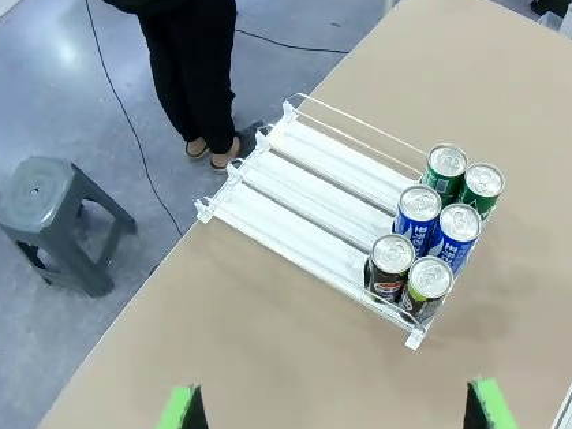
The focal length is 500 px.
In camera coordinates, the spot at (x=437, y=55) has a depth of eighty-eight centimetres.
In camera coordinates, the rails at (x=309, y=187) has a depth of seventy-five centimetres.
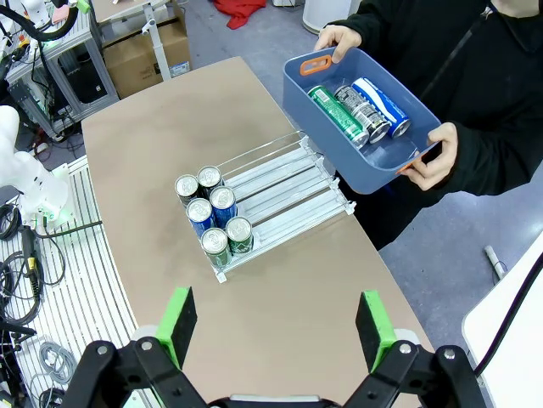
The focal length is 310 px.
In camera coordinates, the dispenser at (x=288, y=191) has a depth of seventy-eight centimetres.
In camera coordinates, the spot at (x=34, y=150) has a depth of one hundred seventy-eight centimetres.
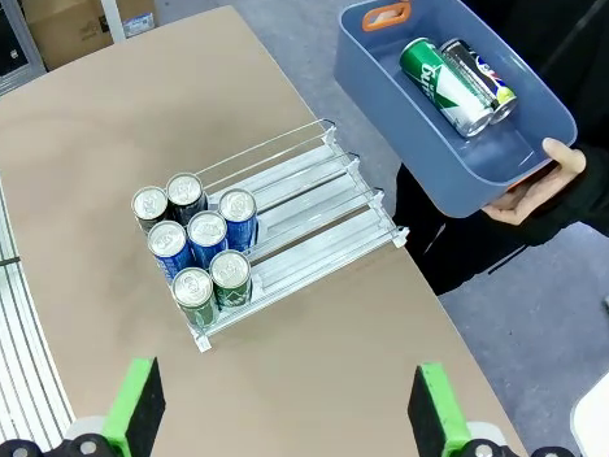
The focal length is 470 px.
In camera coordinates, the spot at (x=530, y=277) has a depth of one hundred eighty centimetres.
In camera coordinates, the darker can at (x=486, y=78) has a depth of fifty-three centimetres.
